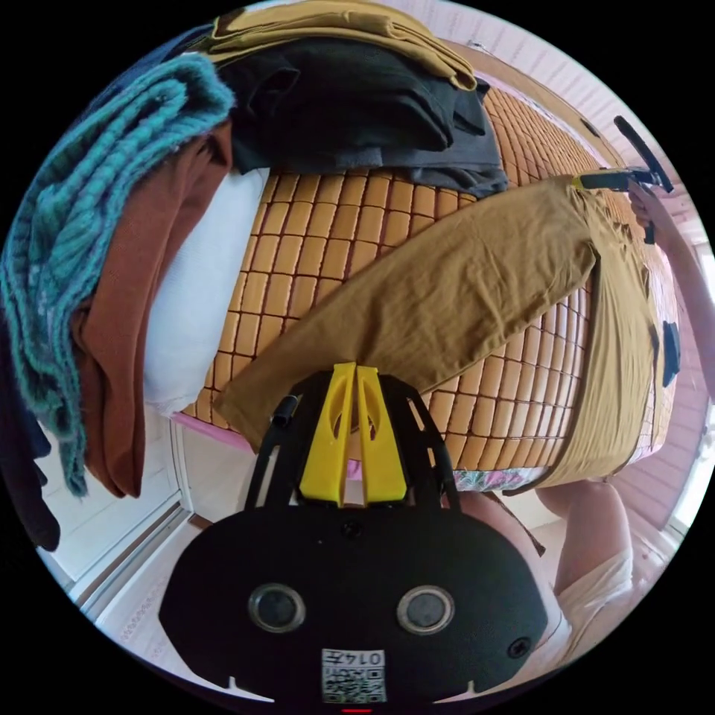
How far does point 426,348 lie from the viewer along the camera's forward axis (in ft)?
0.57

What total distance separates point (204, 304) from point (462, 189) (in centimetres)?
26.4

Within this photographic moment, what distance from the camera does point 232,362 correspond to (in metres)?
0.18

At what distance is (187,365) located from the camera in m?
0.13

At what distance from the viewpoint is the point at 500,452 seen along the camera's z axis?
0.18m

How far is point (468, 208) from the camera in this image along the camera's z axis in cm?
16.2

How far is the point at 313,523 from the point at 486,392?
189 millimetres

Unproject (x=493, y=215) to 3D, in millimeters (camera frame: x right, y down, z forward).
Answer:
(140, -158, 161)

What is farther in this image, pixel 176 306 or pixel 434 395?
pixel 434 395

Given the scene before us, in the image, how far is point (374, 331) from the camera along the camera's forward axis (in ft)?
0.57

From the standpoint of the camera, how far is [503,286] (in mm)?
167

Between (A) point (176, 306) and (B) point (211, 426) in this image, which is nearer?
(A) point (176, 306)

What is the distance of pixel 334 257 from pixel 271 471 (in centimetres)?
17.0

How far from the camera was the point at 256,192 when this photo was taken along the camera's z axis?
5.18 inches

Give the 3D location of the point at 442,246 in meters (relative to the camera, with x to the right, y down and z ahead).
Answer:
(0.075, -0.108, 0.165)

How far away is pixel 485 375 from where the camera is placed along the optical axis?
178 millimetres

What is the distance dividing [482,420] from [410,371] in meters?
0.09

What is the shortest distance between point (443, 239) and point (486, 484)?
27.7cm

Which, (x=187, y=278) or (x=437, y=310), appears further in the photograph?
(x=437, y=310)

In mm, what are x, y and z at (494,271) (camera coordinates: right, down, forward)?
(129, -90, 166)

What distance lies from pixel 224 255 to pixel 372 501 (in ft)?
0.60
